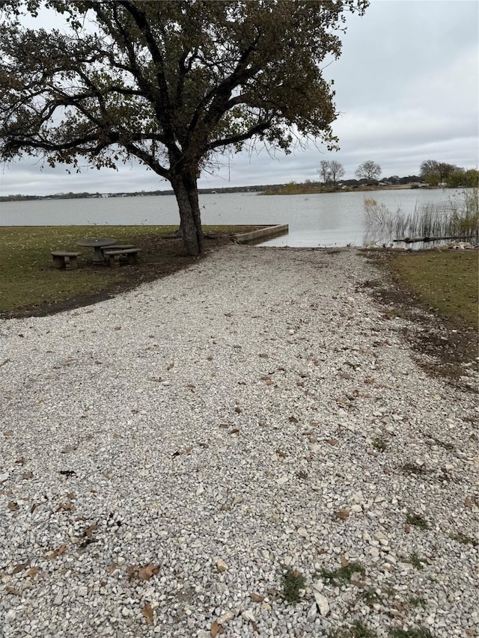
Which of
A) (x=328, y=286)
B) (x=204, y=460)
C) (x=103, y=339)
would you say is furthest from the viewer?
(x=328, y=286)

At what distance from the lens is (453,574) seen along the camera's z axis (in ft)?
8.14

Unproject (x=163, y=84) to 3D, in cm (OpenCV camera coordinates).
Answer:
(-198, -612, 1127)

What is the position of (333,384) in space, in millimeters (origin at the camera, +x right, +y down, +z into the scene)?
(1049, 735, 4816)

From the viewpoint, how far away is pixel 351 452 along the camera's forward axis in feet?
11.9

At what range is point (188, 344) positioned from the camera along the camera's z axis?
19.9ft

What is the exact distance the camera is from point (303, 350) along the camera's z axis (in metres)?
5.79

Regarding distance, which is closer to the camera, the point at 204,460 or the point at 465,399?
the point at 204,460

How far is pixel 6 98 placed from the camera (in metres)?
10.4

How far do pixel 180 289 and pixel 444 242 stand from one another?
12.9 metres

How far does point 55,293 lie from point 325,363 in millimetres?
6487

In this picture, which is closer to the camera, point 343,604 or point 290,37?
point 343,604

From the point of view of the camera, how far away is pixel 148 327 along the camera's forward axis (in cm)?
686

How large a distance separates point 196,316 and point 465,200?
15.1 m

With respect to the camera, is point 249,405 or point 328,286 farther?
point 328,286

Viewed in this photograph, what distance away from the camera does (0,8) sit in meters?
10.3

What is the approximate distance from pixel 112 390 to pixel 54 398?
60 cm

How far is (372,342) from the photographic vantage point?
19.9 ft

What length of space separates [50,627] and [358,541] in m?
1.80

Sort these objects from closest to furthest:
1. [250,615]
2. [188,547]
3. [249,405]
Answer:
[250,615] < [188,547] < [249,405]

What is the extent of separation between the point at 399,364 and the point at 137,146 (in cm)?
1003

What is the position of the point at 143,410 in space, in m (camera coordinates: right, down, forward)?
(-0.96, 0.91, 4.31)

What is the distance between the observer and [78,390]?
4.76 meters
